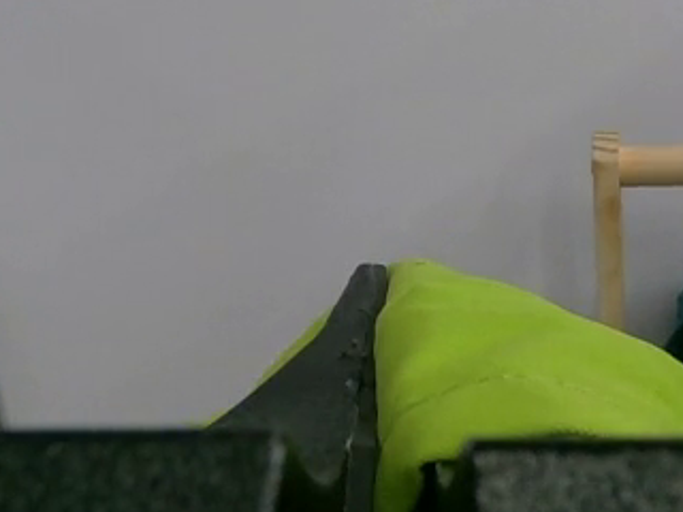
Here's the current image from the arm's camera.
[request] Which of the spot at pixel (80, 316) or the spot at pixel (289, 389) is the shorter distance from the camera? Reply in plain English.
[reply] Should be the spot at pixel (289, 389).
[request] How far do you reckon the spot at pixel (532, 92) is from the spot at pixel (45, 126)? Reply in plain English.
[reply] Straight line: 41.4 centimetres.
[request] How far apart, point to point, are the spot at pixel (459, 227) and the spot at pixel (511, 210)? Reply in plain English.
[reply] I get 4.8 centimetres.
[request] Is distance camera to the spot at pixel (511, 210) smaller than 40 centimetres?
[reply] No
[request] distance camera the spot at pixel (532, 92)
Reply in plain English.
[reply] The depth is 69.5 centimetres.
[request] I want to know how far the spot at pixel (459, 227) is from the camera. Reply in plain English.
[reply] The spot at pixel (459, 227) sits about 74.7 centimetres away.
